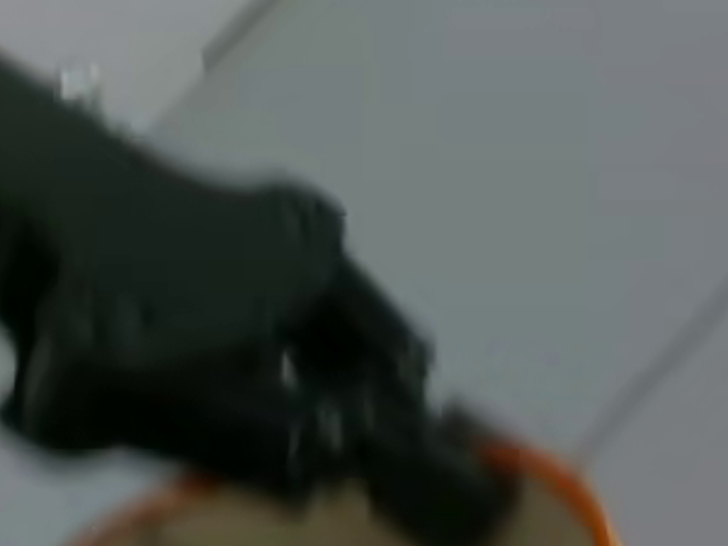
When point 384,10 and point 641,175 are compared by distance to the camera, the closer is point 641,175.
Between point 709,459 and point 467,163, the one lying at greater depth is point 467,163.
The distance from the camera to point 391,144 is 80.4cm.
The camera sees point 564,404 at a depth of 66.8cm.
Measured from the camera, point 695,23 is 77.9cm away.
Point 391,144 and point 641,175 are 14.3cm apart.
